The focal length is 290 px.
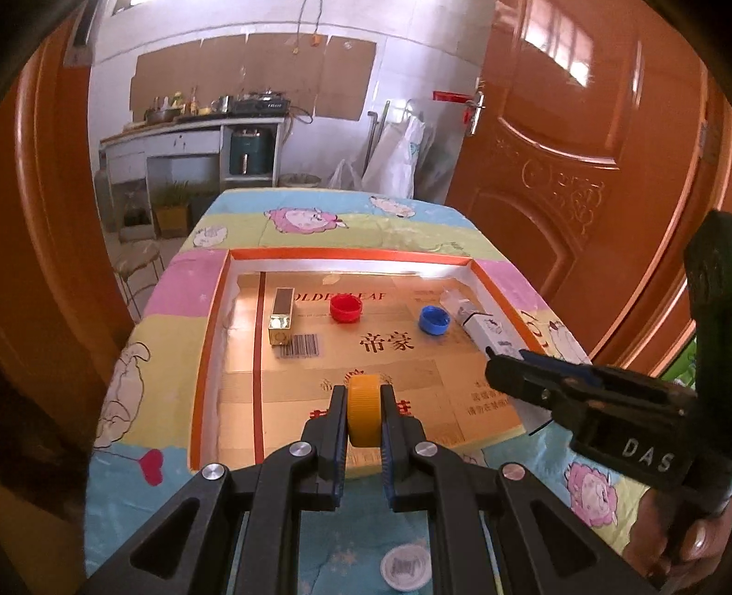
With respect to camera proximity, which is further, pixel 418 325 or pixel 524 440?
pixel 418 325

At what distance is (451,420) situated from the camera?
0.20 metres

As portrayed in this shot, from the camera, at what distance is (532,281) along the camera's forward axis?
0.70 meters

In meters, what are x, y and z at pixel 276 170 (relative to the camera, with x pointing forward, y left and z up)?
(1.531, 0.531, 0.772)

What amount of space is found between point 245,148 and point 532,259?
157.8cm

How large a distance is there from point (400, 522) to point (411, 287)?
0.25 meters

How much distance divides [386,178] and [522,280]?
1148 mm

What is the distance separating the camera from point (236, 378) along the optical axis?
19.5cm

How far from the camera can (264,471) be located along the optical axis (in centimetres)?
6.4

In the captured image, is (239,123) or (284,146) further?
(284,146)

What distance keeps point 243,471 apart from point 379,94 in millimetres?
2260

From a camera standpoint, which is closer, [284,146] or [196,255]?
[196,255]

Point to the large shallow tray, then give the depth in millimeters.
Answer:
(208, 349), 185 millimeters

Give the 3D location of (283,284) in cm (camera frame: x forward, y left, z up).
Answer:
(29.3, 8.8, 1.4)

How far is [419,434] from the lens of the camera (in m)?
0.08

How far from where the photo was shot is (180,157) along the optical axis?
1437mm

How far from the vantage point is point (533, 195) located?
0.67 meters

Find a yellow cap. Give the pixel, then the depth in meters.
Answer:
(365, 407), 0.096 meters

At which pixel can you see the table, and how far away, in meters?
(293, 214), 0.454 meters

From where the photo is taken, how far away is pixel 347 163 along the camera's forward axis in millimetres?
1255
